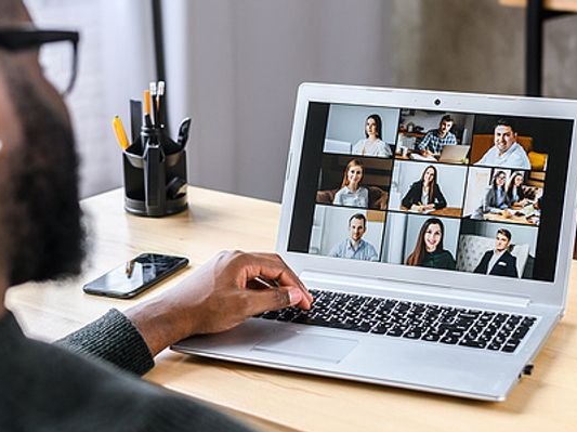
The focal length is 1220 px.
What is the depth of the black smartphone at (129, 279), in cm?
146.1
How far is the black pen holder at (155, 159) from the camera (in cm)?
171.3
